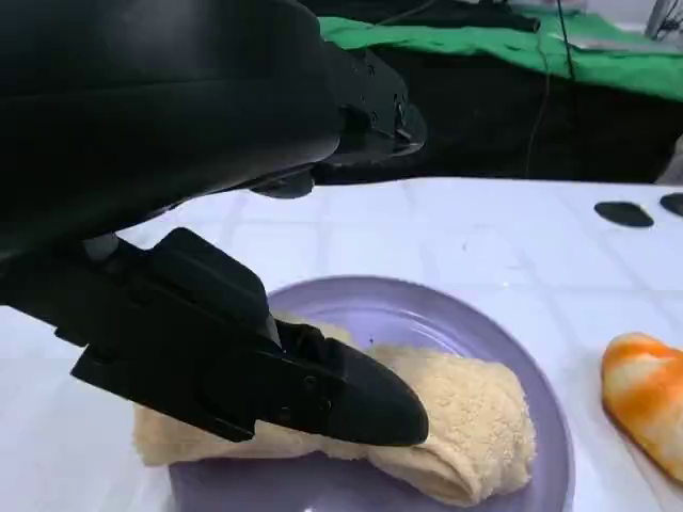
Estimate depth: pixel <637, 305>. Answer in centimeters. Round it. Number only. 31
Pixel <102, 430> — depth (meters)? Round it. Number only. 0.22
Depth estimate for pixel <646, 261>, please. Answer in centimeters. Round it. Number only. 36
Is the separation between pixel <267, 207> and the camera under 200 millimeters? no
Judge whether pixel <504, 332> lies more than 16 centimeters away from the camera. yes
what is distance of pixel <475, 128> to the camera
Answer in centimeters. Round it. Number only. 74
